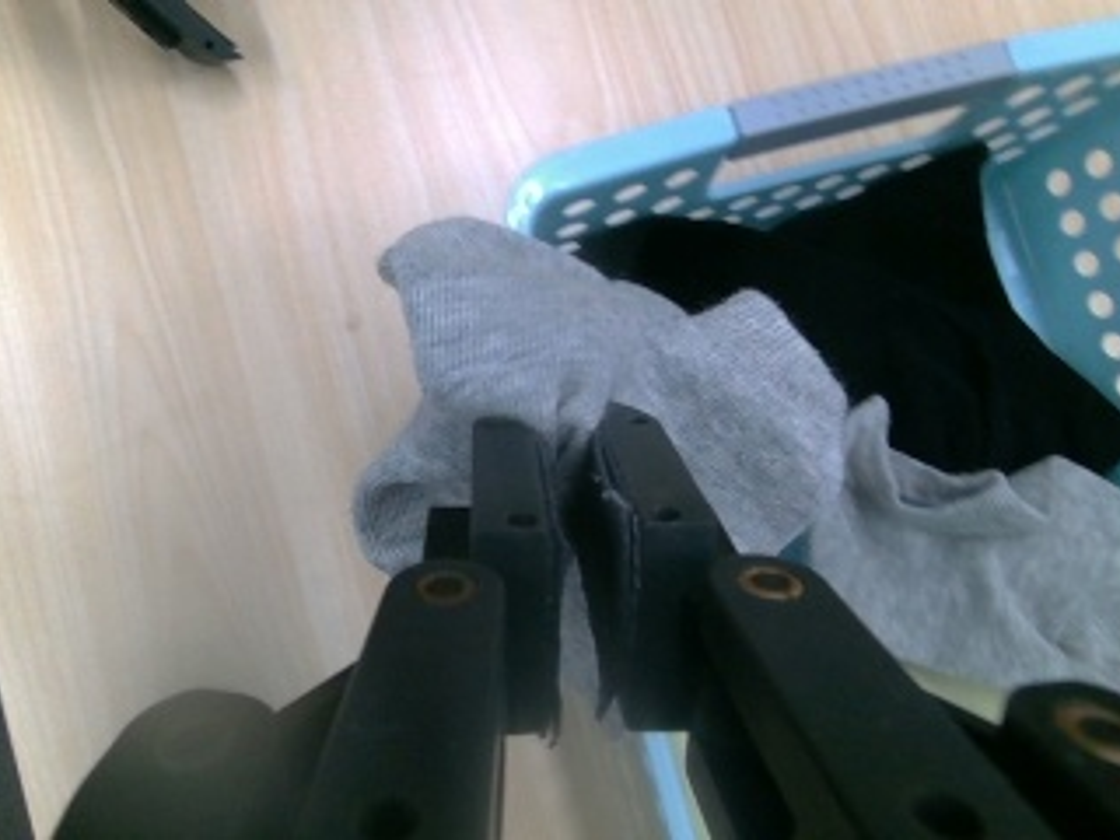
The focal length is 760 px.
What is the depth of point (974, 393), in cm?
25.9
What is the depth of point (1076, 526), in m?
0.243
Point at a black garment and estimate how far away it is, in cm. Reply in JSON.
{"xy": [876, 271], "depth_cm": 26.2}
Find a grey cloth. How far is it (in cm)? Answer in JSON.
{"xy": [981, 565], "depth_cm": 24.3}
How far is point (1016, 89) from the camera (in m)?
0.210
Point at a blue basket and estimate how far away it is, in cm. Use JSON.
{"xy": [1097, 99], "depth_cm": 23.3}
